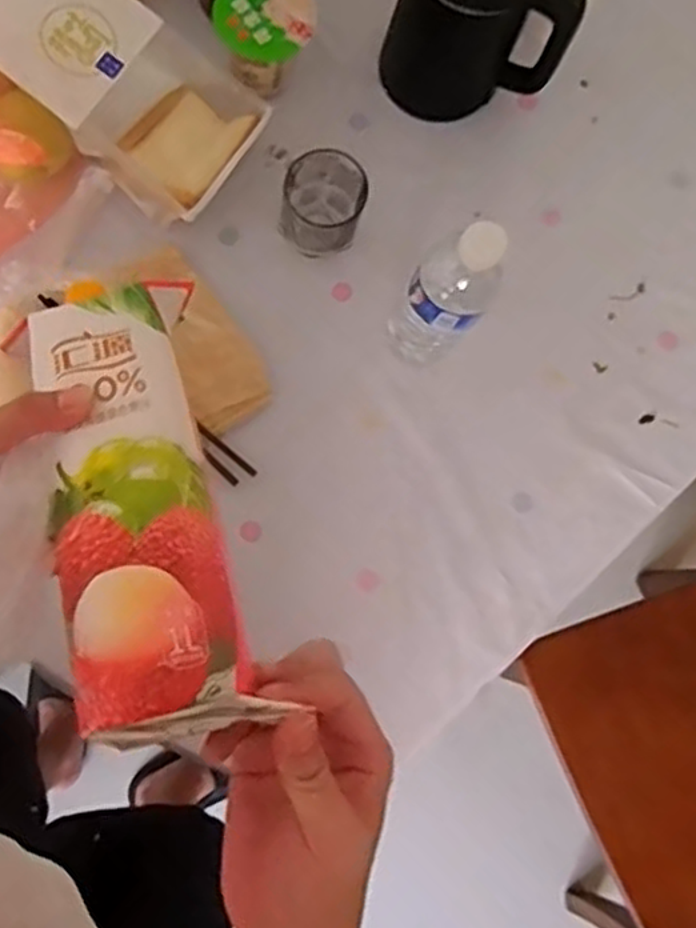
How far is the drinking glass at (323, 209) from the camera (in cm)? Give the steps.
Edges: (324, 147), (323, 256)
True size ≈ 10.2 cm
Apparent size = √((324 − 323)² + (256 − 147)²) = 109 px
Focal length ≈ 840 px
Depth = focal length × true size ÷ apparent size = 840 × 10.2 ÷ 109 = 78.6 cm
